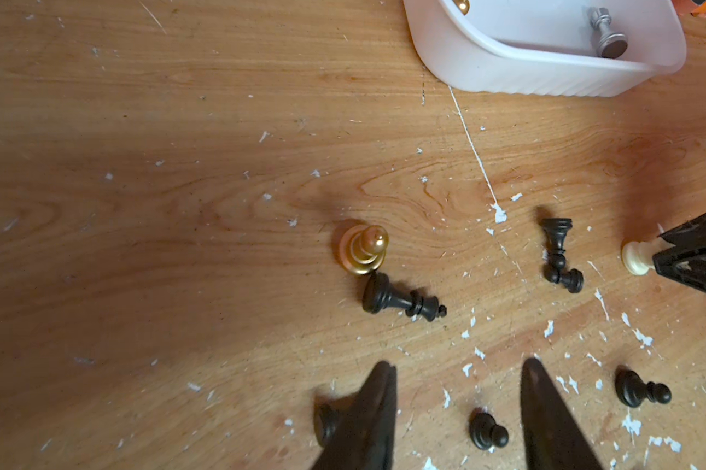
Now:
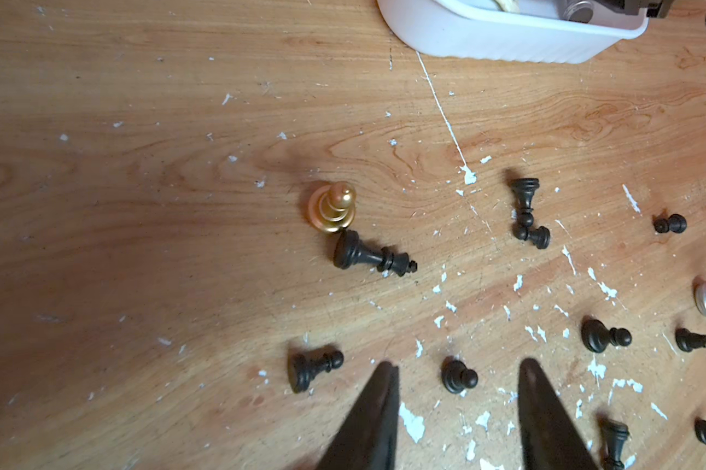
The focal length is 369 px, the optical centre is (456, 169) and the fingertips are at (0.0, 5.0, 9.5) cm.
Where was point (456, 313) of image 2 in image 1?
[485, 361]
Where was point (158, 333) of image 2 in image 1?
[188, 378]
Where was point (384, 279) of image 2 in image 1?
[412, 323]
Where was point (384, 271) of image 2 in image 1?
[412, 316]
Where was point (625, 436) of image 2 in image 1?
out of view
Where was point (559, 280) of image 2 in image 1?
[592, 326]
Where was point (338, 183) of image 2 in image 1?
[370, 226]
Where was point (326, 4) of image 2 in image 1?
[362, 39]
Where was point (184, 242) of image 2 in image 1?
[217, 283]
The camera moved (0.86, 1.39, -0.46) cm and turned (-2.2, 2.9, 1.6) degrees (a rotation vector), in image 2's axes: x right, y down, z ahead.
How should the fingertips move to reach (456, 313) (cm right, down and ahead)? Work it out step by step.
In image 1: (485, 361)
Lens distortion: small, but non-square pixels can throw off triangulation
Depth by eye: about 22.4 cm
Right of the camera: about 0.0 cm
Down from the camera: about 8.2 cm
Offset = (right, down, depth) - fingertips = (0.0, 8.2, 22.4) - (0.0, 5.0, 9.5) = (0.0, 3.2, 12.9) cm
Between the fingers? no
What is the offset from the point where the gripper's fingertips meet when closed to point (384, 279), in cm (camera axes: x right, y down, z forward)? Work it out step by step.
In image 1: (412, 323)
Lens distortion: small, but non-square pixels can throw off triangulation
Depth by eye: about 20.9 cm
Right of the camera: about -4.1 cm
Down from the camera: about 5.9 cm
Offset = (right, down, depth) - fingertips = (-4.1, 5.9, 20.9) - (0.0, 5.0, 9.5) = (-4.1, 0.9, 11.4) cm
Between the fingers? no
